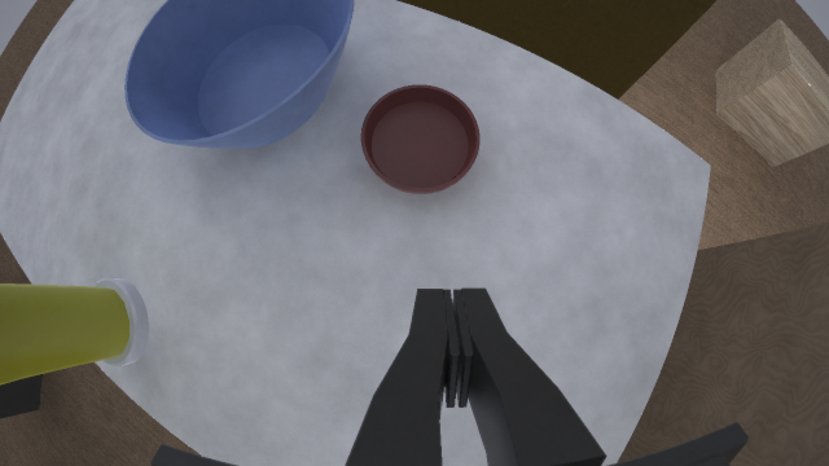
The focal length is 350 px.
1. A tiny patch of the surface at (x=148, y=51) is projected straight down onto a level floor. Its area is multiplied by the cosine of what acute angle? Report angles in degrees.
73
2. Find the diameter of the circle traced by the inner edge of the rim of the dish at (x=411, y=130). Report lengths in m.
0.09
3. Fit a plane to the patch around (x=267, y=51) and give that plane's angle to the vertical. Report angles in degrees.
90
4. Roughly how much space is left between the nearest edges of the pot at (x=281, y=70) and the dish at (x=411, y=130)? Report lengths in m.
0.04
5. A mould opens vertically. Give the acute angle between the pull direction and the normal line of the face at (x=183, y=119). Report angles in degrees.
69
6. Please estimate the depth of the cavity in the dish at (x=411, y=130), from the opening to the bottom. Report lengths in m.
0.02
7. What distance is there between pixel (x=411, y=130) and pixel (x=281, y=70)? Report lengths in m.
0.15
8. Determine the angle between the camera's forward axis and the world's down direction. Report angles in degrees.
9
